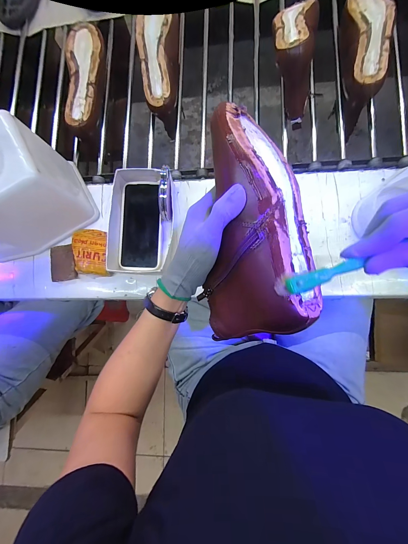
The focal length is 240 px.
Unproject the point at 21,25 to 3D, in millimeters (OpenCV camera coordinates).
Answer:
(-462, -626, 613)

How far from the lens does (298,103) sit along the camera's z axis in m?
0.481

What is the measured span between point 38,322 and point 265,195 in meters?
0.640

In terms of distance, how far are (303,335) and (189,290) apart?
0.360 m

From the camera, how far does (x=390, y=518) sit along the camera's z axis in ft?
0.555

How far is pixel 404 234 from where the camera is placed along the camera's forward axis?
0.179 metres

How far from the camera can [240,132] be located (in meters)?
0.234

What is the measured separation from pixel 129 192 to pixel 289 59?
0.372 metres

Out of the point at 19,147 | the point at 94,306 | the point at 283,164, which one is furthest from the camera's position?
the point at 94,306

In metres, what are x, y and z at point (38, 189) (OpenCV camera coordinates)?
(-0.242, -0.120, 0.353)

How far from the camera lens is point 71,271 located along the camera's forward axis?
1.511 feet

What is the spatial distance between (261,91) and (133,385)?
831 millimetres

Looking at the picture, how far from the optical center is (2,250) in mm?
456

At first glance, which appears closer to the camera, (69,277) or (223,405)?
(223,405)

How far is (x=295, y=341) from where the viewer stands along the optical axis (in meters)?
0.524

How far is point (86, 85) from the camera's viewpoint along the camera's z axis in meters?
0.498

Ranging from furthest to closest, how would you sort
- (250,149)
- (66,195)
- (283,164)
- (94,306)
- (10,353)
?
(94,306), (10,353), (66,195), (283,164), (250,149)

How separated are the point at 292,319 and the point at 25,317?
0.646m

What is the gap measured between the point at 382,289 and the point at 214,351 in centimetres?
33.0

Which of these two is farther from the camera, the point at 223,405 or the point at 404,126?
the point at 404,126

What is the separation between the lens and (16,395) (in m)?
0.571

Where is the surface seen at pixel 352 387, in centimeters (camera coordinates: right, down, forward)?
(29.2, 22.6, 47.4)

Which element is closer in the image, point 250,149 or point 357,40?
point 250,149
